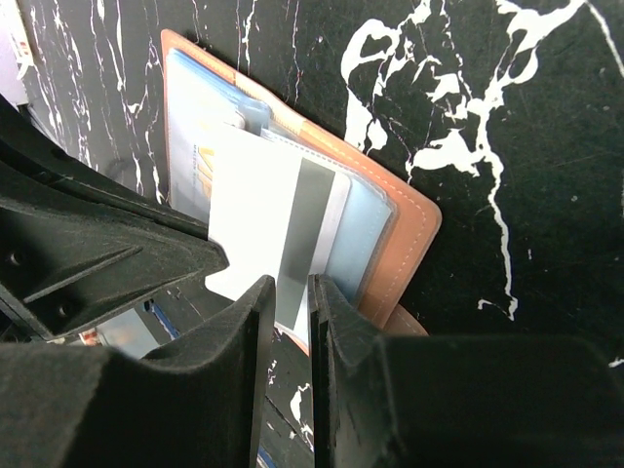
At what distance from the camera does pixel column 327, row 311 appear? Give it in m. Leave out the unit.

0.101

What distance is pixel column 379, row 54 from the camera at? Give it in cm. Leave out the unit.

10.7

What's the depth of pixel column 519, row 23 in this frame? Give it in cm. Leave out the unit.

8.0

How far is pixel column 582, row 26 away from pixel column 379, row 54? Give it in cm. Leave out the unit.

4.8

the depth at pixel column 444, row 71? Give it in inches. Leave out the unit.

3.7

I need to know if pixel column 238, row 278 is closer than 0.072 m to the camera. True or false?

False

